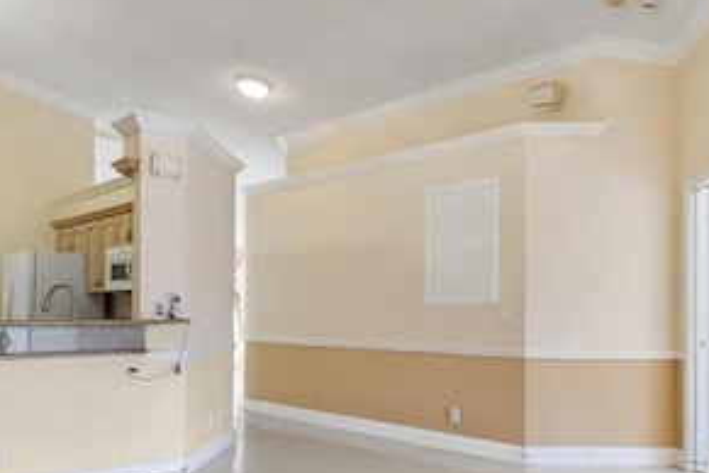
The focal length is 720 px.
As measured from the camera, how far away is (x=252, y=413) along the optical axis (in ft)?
26.6

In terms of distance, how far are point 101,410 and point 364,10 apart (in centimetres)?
361

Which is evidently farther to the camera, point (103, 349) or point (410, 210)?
point (410, 210)

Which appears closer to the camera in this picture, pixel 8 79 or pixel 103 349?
pixel 103 349

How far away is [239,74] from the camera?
7.41 meters

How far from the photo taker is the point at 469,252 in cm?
607

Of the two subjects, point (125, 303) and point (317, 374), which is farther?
point (317, 374)

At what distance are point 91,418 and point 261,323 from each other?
3.65 m

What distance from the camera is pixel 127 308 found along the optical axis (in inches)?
240

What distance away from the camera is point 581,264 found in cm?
556

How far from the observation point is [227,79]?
7.57 meters

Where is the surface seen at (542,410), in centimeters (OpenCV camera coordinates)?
(149, 139, 548)

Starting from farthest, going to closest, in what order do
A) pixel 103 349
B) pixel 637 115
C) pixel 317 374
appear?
1. pixel 317 374
2. pixel 637 115
3. pixel 103 349

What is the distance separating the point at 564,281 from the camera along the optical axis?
220 inches

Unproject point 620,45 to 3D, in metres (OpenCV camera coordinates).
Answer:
(2.07, -1.45, 5.71)

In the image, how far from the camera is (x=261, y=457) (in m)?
5.72

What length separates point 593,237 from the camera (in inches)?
219

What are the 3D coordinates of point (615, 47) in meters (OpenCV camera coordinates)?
(2.03, -1.44, 5.71)

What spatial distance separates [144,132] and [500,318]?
3041 millimetres

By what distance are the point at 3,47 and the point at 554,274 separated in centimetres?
590

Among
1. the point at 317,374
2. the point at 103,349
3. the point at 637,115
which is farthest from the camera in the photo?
the point at 317,374

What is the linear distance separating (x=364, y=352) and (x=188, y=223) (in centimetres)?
238

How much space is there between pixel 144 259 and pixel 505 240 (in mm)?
2784
